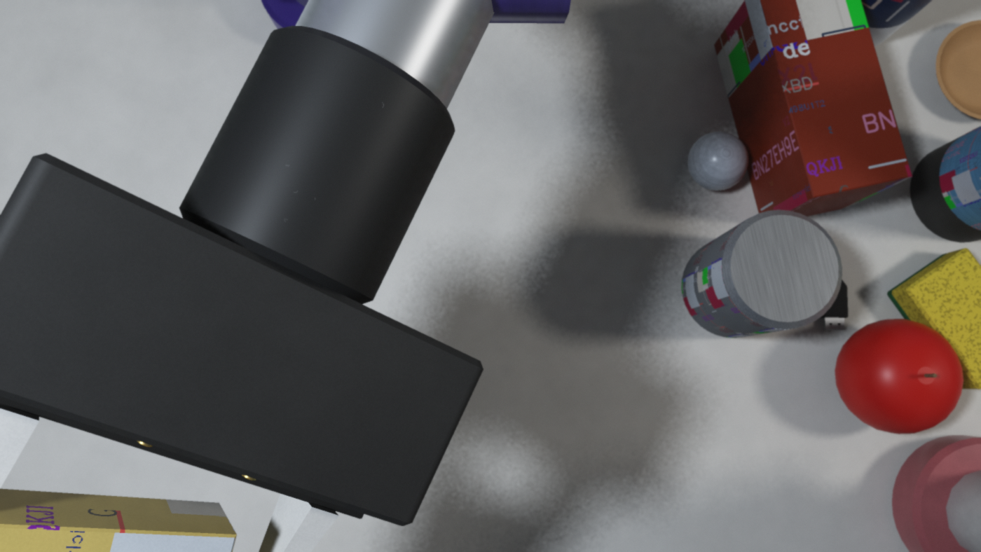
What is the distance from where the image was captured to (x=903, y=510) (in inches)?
21.89

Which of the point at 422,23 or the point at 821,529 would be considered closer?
the point at 422,23

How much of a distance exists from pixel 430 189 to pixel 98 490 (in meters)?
0.32

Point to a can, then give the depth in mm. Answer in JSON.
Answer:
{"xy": [763, 276], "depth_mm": 485}

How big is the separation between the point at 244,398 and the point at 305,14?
0.418 ft

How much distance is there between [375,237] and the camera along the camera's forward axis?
0.837ft

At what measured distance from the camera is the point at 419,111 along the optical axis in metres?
0.25

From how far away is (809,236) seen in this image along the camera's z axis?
489mm

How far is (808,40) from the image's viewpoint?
52.0 centimetres

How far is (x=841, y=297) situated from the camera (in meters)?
0.58

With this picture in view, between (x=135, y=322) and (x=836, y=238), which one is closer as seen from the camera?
(x=135, y=322)

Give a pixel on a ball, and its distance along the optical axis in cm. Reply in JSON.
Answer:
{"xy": [717, 160], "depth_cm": 56.5}

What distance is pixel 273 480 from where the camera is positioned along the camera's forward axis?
0.25 m

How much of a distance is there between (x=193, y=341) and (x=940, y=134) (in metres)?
0.59

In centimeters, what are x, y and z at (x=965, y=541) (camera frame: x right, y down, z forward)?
(31.4, 17.5, 52.8)

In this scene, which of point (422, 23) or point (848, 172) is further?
point (848, 172)

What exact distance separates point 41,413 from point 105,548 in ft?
0.15

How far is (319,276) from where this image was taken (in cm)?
24.5

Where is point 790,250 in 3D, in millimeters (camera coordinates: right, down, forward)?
(183, -16, 487)
